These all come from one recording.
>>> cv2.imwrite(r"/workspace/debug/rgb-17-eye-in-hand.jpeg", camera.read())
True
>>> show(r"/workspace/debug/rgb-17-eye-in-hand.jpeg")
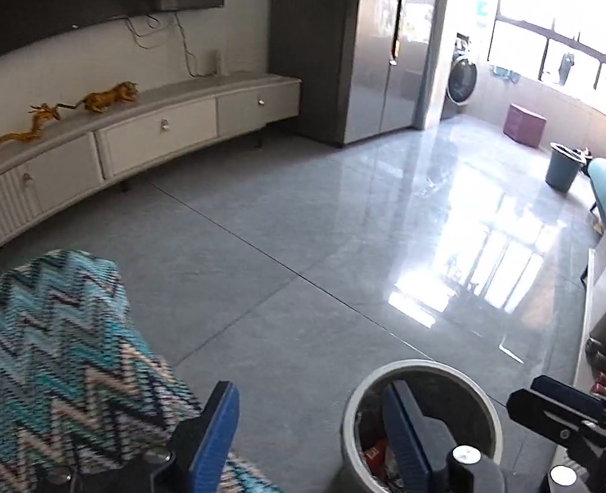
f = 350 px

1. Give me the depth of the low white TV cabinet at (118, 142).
Close to 1251 millimetres.
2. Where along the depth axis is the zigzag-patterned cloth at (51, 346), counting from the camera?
254 millimetres or so.
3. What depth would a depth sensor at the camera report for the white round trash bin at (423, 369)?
Around 507 millimetres.
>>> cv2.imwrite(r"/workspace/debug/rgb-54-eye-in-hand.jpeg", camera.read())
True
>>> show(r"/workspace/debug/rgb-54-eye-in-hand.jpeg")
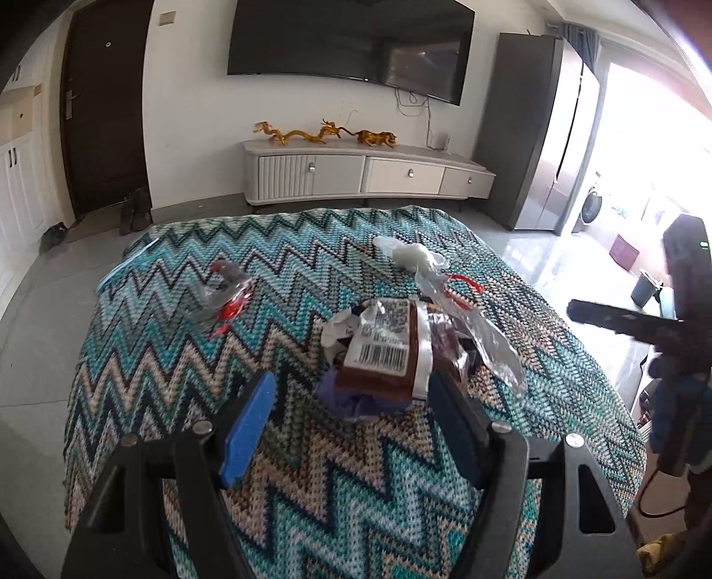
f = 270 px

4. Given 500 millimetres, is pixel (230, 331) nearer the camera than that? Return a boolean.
True
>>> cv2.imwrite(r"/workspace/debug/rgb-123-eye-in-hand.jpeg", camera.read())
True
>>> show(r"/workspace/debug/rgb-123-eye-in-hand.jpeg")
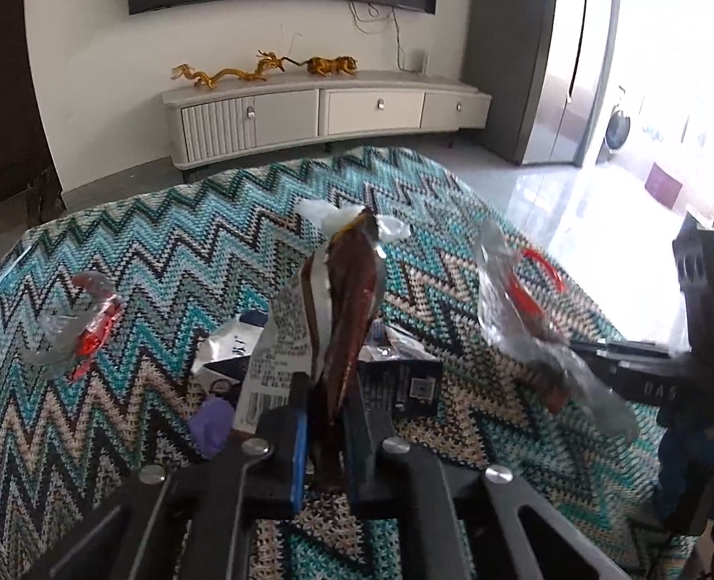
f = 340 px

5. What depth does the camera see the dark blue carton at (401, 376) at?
I'd estimate 171 millimetres.
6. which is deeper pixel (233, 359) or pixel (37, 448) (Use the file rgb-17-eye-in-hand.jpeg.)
Farther: pixel (233, 359)
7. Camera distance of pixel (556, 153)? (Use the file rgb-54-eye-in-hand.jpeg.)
1466 millimetres from the camera.
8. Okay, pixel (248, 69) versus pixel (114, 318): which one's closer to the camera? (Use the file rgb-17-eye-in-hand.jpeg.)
Pixel (114, 318) is closer to the camera.
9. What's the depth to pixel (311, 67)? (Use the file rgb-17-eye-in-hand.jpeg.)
1811 millimetres from the camera.
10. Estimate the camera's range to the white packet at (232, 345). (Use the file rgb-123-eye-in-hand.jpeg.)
I'd estimate 177 millimetres.
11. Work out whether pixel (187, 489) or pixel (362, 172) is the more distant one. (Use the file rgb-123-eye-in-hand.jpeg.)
It's pixel (362, 172).
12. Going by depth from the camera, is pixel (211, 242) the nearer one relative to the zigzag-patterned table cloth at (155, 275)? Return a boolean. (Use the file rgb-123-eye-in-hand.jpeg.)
False
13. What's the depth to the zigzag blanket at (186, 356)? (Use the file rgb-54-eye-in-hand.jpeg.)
The camera is 204 millimetres from the zigzag blanket at (186, 356).
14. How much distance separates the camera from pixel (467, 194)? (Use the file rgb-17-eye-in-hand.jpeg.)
Roughly 1667 millimetres.
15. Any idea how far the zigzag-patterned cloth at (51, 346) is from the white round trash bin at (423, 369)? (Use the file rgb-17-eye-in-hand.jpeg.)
Around 515 millimetres.
